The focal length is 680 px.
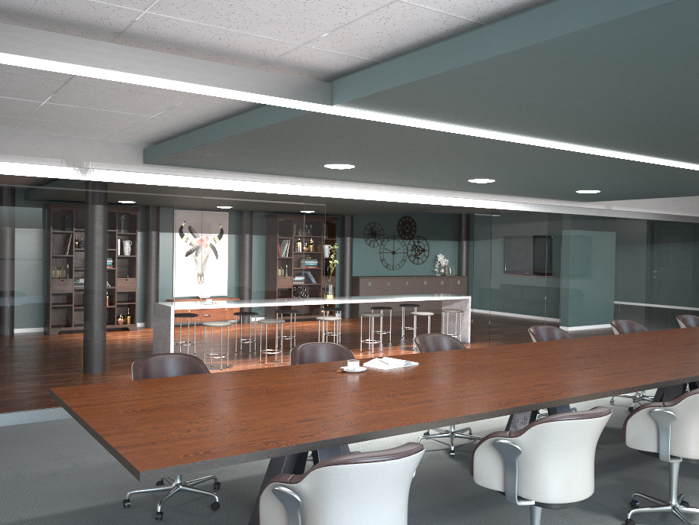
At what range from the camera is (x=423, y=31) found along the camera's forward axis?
2.55 m

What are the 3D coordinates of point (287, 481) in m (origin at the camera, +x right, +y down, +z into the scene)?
(-0.19, 0.68, 2.11)

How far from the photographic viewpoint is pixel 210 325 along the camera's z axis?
604 centimetres

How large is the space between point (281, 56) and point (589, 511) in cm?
278

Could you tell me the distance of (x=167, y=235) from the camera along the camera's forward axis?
5801 mm

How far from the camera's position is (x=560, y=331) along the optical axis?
5.59m

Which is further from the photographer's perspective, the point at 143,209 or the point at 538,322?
the point at 538,322

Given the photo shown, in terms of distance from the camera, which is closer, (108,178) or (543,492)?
(543,492)

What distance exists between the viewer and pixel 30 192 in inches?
205

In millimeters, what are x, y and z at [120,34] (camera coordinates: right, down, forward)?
(-894, -890, 2661)

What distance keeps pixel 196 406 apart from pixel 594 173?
4.04m

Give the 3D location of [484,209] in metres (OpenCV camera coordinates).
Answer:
(1.59, -0.62, 7.90)

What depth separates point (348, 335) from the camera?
1073 cm

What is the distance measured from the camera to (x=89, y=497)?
12.2 ft

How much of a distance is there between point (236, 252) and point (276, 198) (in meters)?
0.65

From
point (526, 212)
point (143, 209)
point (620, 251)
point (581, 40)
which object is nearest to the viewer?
point (581, 40)

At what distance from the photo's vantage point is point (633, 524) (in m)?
3.35

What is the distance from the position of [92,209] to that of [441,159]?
2794mm

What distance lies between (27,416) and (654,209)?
8374 mm

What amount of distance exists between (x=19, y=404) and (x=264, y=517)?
12.2ft

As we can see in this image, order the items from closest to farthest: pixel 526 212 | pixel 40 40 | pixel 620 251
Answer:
1. pixel 40 40
2. pixel 526 212
3. pixel 620 251

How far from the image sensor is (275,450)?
7.35 ft

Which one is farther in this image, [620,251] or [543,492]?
[620,251]
